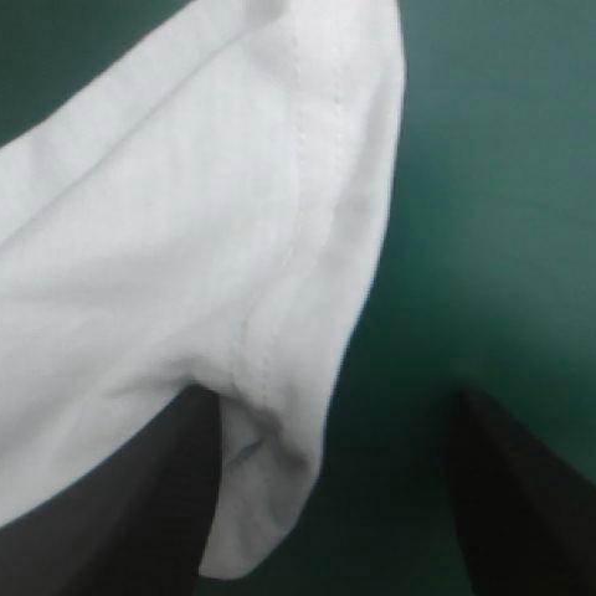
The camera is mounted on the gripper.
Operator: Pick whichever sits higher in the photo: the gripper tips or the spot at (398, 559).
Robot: the gripper tips
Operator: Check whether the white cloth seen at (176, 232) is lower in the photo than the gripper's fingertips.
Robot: no
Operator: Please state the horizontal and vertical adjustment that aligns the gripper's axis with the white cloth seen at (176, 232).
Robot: 3.0 centimetres left; 3.9 centimetres up
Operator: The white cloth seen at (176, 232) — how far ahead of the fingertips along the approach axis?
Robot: 0.6 centimetres
